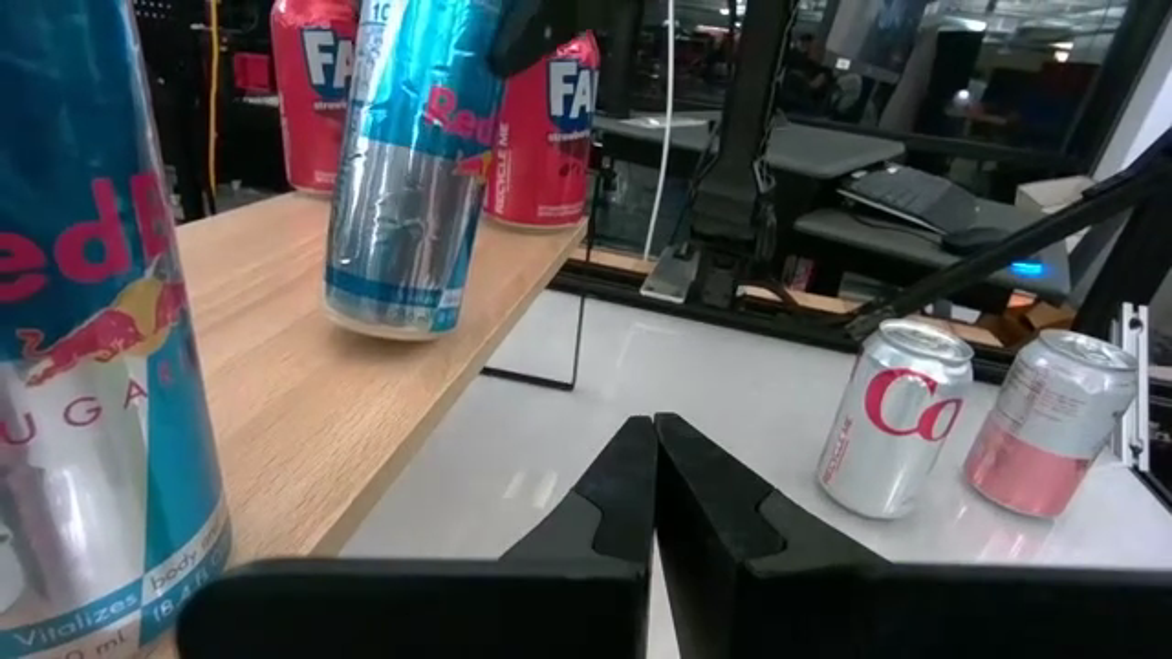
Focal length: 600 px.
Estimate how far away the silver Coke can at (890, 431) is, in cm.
38.5
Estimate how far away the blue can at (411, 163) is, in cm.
19.7
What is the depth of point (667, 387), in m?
0.516
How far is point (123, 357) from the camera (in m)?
0.090
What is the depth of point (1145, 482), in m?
0.473
